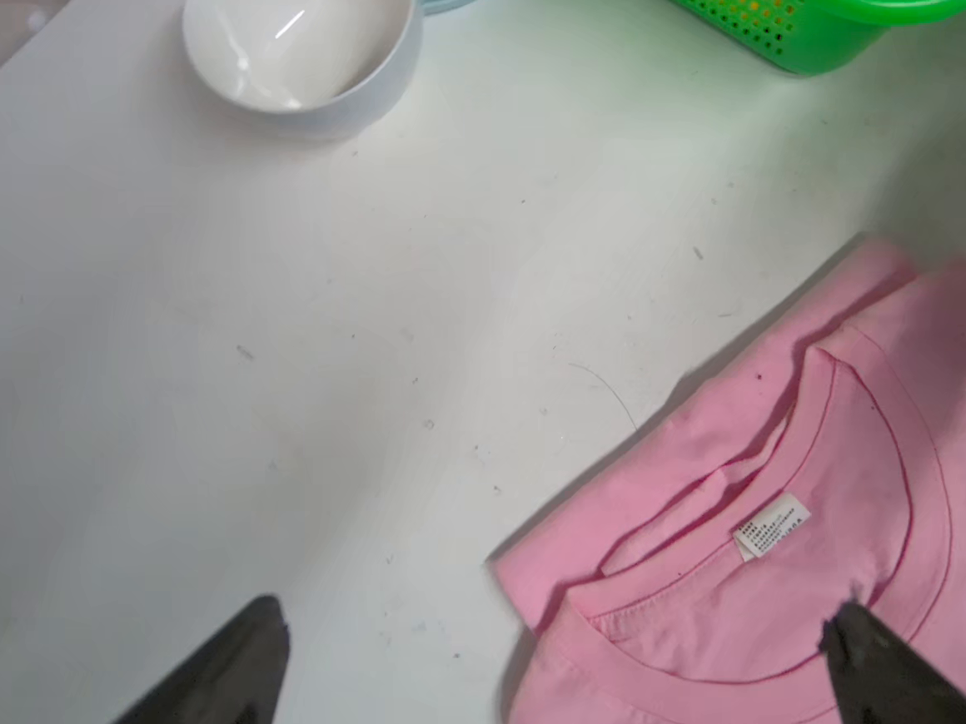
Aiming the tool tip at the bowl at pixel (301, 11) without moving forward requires fifteen centimetres left and nine centimetres up.
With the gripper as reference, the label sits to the right.
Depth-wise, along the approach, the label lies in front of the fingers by fourteen centimetres.
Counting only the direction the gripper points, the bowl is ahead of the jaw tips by twenty-nine centimetres.
